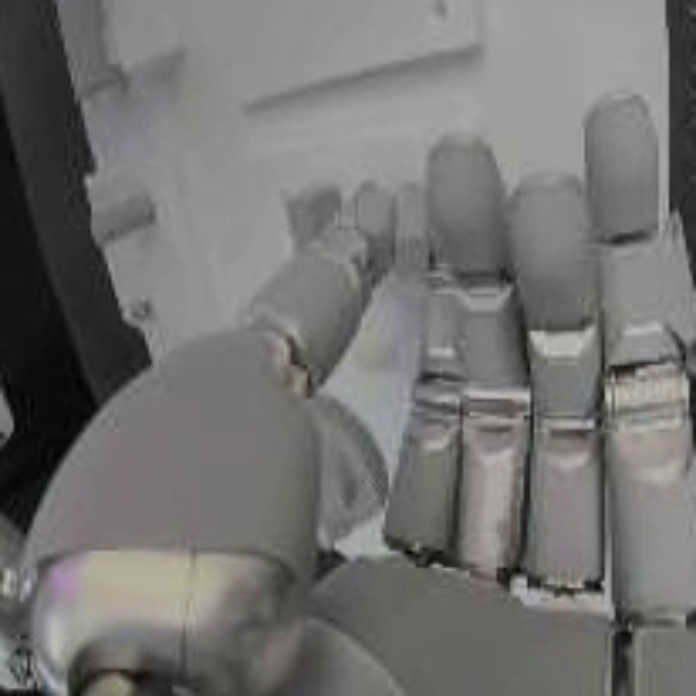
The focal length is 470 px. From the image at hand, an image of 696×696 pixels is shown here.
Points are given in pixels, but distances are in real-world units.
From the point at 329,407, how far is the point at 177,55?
0.536 ft

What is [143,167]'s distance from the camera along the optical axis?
9.96 inches

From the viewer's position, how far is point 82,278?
1.683 feet

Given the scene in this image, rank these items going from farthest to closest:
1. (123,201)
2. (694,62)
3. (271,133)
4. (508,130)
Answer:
(123,201), (271,133), (508,130), (694,62)

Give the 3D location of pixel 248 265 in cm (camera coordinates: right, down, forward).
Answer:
(-5.1, -3.4, 23.3)

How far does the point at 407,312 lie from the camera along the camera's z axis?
179mm

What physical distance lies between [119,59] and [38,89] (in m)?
0.280

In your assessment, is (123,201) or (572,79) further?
(123,201)

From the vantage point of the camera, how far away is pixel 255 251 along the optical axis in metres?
0.223

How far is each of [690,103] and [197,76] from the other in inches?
8.15

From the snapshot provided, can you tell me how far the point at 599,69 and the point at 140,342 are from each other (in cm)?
44.2

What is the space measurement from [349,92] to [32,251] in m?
1.041

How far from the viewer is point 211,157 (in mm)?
221

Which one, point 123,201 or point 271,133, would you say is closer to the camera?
point 271,133

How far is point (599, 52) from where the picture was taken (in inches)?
4.03

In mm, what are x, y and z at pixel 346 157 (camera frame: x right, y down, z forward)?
(-1, -55, 160)

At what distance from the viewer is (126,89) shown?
0.258 m

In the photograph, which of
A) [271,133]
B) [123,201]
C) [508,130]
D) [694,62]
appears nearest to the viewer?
[694,62]

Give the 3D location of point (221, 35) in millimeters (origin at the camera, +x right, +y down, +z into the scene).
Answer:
(-58, -110, 181)

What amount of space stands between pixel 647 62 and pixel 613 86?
0.036ft

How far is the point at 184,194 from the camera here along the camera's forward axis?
24.5 centimetres

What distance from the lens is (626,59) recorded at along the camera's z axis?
9.9 cm
